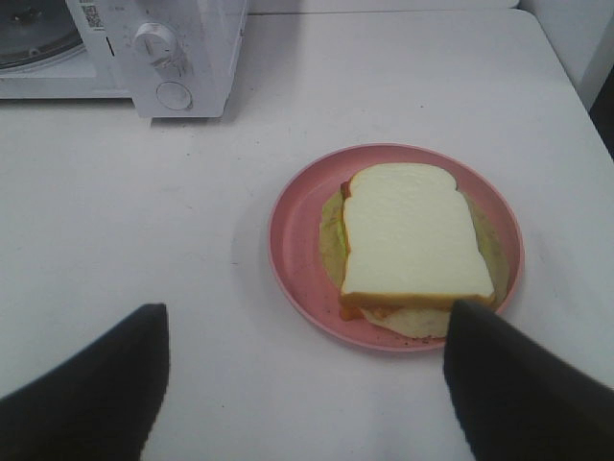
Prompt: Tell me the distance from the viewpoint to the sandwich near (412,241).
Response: 365 mm.

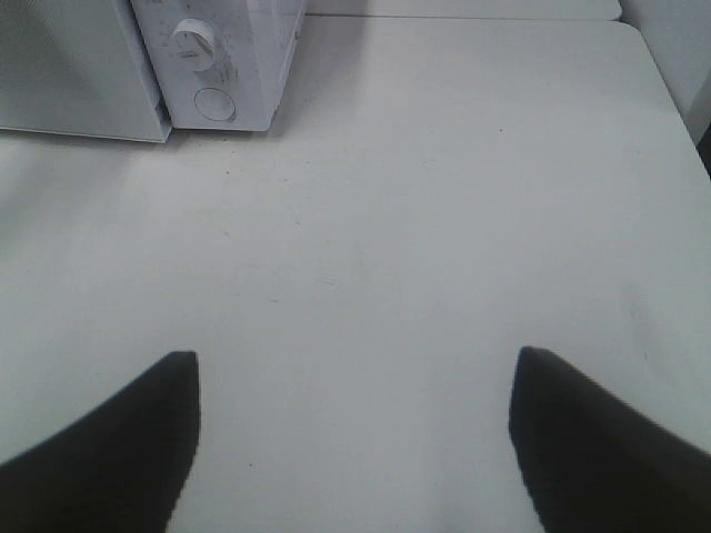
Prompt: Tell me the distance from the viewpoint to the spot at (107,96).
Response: 512 mm.

